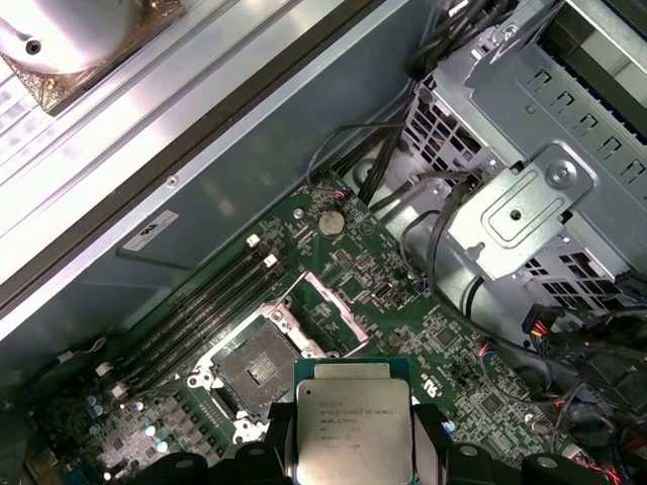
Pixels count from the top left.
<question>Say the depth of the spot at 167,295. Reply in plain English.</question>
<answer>From the viewpoint of this photo, the spot at 167,295 is 12.4 in away.</answer>
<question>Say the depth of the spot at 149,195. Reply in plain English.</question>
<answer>From the viewpoint of this photo, the spot at 149,195 is 6.8 in away.</answer>
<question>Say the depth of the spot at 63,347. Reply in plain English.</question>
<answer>From the viewpoint of this photo, the spot at 63,347 is 10.3 in away.</answer>
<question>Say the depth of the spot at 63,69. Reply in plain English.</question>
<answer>From the viewpoint of this photo, the spot at 63,69 is 13.7 in away.</answer>
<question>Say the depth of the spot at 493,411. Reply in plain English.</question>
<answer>From the viewpoint of this photo, the spot at 493,411 is 11.7 in away.</answer>
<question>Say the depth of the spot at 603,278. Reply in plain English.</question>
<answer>From the viewpoint of this photo, the spot at 603,278 is 9.3 in away.</answer>
